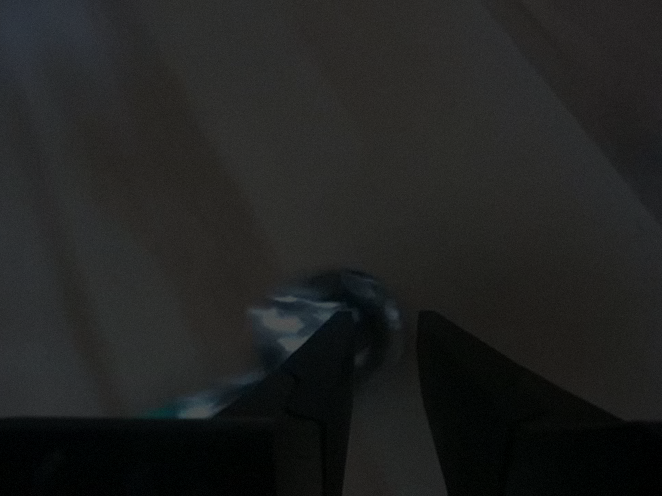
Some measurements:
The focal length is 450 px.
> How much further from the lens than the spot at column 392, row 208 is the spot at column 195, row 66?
approx. 39 millimeters
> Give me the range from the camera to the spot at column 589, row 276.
approx. 98 millimeters
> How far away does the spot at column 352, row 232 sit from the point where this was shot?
approx. 128 millimeters
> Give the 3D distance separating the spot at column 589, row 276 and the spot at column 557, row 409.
approx. 49 millimeters
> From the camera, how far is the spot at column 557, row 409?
approx. 60 millimeters
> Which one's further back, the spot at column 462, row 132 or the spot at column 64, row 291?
the spot at column 64, row 291
